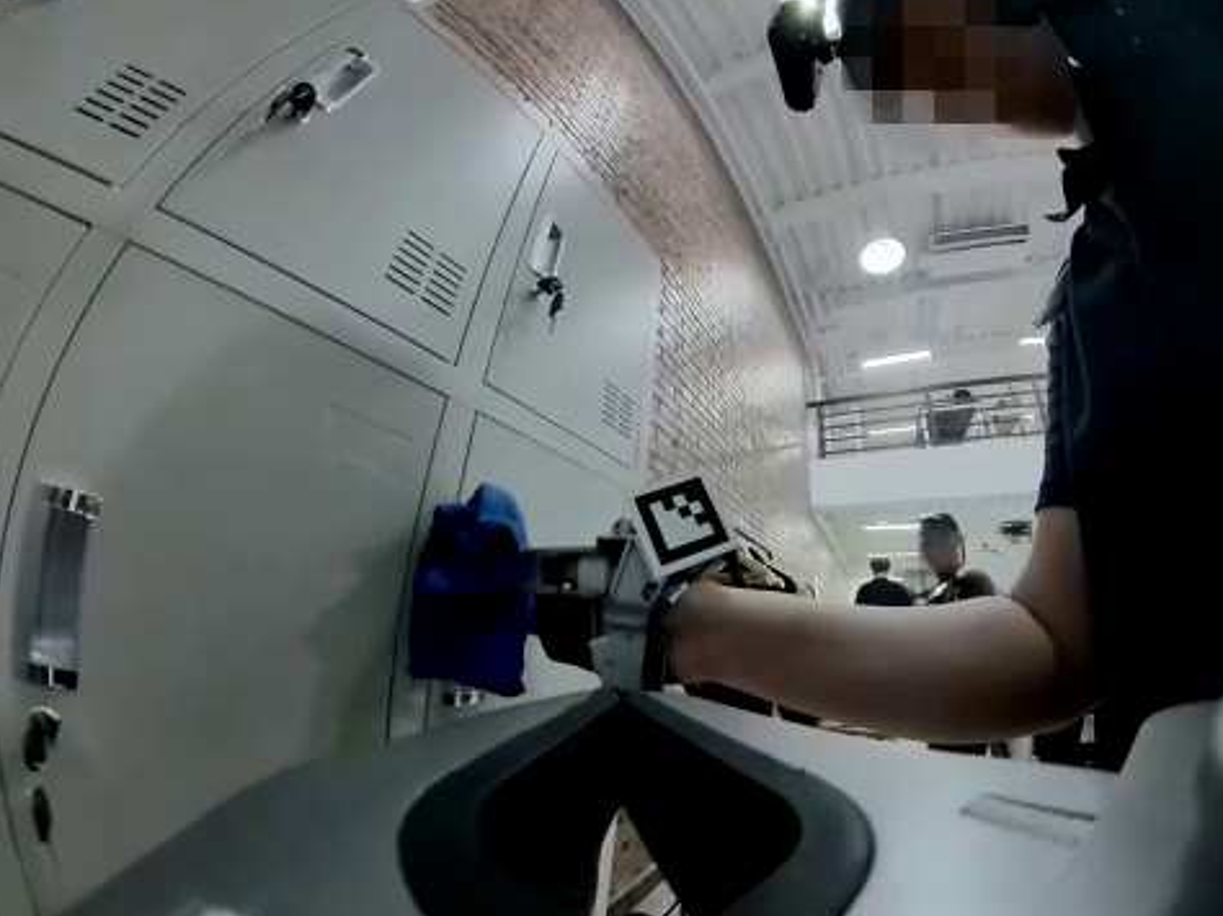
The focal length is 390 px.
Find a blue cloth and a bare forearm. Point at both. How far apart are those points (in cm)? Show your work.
Blue cloth: at (473, 610), depth ≈ 27.0 cm
Bare forearm: at (777, 636), depth ≈ 25.6 cm
Difference in the image plane ≈ 21.9 cm
Depth difference = 27.0 - 25.6 = 1.4 cm
Straight-line distance = √(difference in the image plane² + depth difference²) = √(21.9² + 1.4²) = 21.9 cm
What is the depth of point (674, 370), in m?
1.779
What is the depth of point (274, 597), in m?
0.189
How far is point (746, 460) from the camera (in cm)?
249.6
